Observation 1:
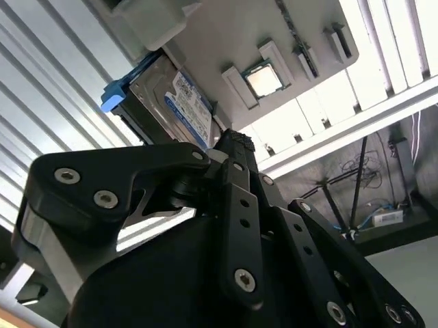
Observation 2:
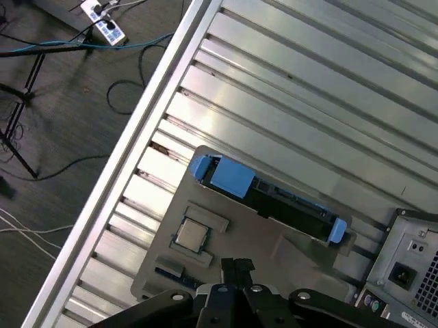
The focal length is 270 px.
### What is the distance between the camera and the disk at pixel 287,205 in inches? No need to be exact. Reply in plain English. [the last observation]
The camera's distance to the disk at pixel 287,205 comes out to 8in.

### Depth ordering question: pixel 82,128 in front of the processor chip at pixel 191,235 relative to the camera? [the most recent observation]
No

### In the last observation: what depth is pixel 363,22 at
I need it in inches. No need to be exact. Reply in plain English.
The camera is separated from pixel 363,22 by 14in.

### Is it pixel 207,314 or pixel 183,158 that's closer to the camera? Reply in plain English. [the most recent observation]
Between pixel 207,314 and pixel 183,158, the one that comes first in depth is pixel 207,314.

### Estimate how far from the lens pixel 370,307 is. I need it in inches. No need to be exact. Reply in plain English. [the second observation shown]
Along the camera's viewing axis, pixel 370,307 is 12in out.

